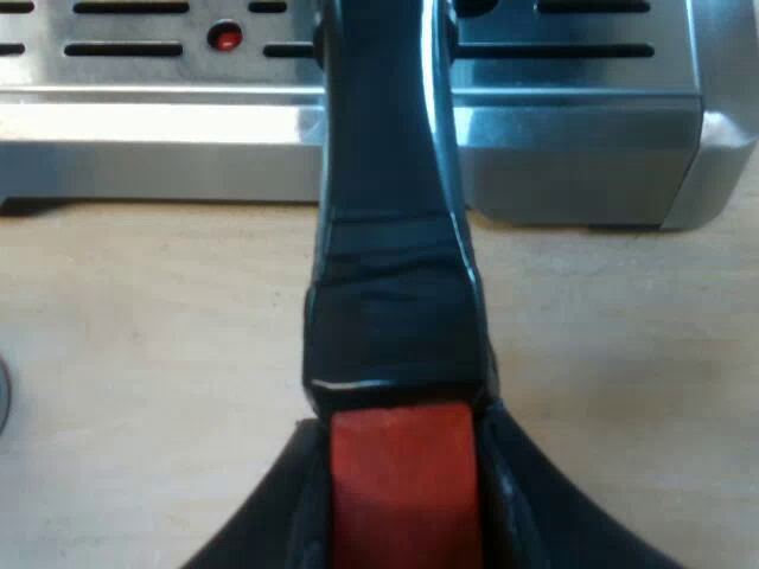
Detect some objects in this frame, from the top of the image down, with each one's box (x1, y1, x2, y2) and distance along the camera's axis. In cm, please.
silver espresso machine: [0, 0, 759, 229], 21.1 cm
round metal object: [0, 360, 11, 433], 24.6 cm

